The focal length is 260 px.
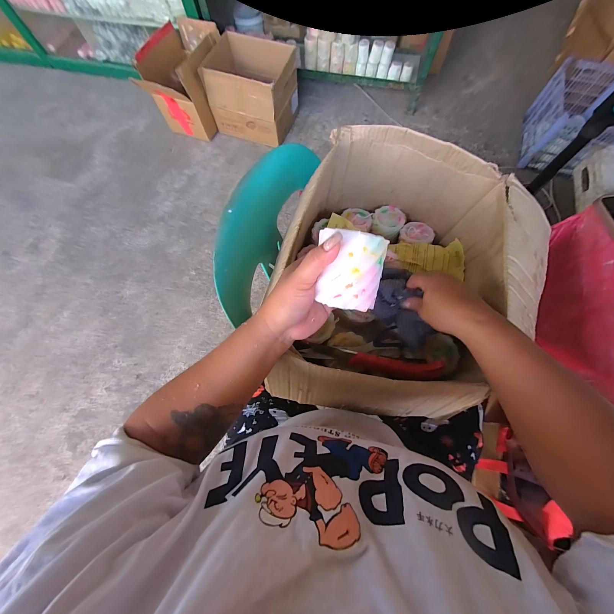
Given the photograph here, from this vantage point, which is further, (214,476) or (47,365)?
(47,365)

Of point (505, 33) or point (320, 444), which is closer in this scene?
point (320, 444)

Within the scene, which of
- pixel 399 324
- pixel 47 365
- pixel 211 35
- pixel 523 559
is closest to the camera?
pixel 523 559

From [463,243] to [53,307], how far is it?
163.4 cm

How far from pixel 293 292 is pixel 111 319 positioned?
1308mm

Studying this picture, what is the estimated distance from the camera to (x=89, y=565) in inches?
5.68

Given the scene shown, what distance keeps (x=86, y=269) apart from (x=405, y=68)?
1928mm

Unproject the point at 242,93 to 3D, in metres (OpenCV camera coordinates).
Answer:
(-0.316, -1.044, 1.277)

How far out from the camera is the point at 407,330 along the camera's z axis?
36.9 cm

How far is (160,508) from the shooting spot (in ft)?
0.60

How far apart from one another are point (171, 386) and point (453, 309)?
1.086 feet

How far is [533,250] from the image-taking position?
39.3 cm

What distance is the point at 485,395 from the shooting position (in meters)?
0.32

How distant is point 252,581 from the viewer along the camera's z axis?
140 mm

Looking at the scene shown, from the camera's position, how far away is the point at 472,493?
0.21m

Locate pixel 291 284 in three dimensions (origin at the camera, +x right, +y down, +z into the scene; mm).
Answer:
(-15, -21, 251)

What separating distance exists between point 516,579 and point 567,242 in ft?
1.76

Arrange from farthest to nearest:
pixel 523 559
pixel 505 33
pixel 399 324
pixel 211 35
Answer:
1. pixel 505 33
2. pixel 211 35
3. pixel 399 324
4. pixel 523 559

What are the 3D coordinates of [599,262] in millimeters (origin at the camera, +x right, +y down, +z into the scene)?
(449, -68, 400)

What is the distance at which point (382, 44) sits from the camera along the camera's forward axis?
1303 mm

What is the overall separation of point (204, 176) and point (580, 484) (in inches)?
66.87

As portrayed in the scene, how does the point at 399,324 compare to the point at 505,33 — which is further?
the point at 505,33

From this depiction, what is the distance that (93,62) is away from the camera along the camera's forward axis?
5.959 feet
